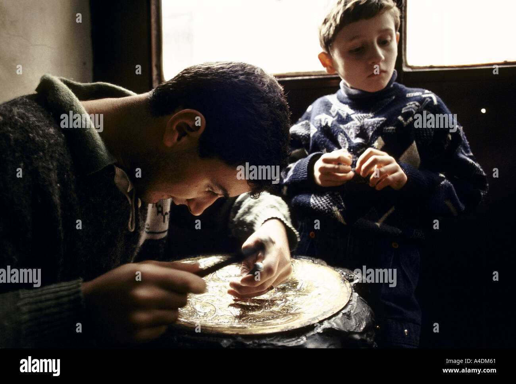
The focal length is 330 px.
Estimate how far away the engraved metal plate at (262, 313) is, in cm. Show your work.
Endpoints: (180, 310), (352, 292)
True size ≈ 36.8 cm
Size in pixels = √((352 − 180)² + (310 − 292)²) = 173 px
Depth = focal length × true size / size in pixels = 330 × 36.8 / 173 = 70.2 cm
